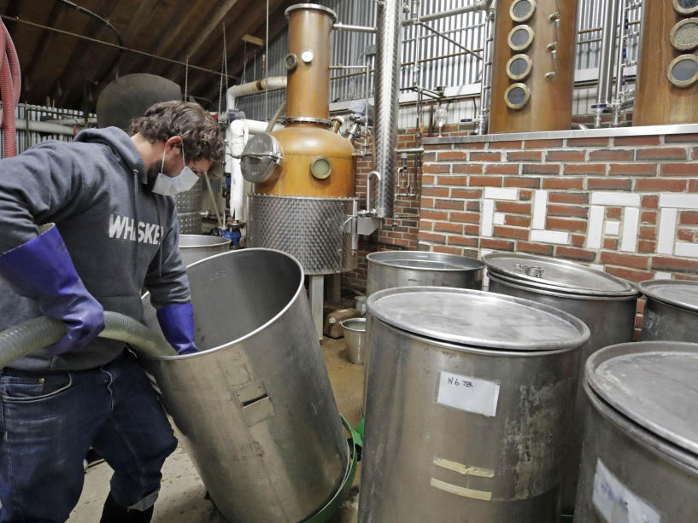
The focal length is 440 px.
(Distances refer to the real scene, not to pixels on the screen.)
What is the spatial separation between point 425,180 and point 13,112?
87.0 inches

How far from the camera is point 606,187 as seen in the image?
205cm

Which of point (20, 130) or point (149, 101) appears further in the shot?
point (20, 130)

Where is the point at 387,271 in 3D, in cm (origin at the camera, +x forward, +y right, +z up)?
(189, 16, -4)

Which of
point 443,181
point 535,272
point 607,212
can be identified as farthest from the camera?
point 443,181

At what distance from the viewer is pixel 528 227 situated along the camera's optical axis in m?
2.30

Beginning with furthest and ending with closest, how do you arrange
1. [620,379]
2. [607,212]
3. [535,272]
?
[607,212], [535,272], [620,379]

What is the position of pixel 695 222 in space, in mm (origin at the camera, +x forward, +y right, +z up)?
(1863, 1411, 161)

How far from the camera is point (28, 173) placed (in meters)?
0.92

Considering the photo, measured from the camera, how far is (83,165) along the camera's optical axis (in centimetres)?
105

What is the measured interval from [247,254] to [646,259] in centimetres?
172

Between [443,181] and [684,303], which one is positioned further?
[443,181]

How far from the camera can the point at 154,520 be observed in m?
1.71

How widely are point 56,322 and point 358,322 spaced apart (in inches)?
110

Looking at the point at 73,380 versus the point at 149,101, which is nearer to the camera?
the point at 73,380

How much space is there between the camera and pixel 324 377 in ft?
5.05

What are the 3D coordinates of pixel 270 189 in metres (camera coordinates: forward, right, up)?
(3.60, -0.64, 0.58)

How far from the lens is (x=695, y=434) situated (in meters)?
0.66

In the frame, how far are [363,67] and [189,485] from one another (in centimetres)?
443

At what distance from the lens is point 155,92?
424 cm

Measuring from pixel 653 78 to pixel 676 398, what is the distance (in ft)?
5.91

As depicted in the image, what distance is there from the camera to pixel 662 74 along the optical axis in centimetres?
199

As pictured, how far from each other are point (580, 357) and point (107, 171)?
1264 mm
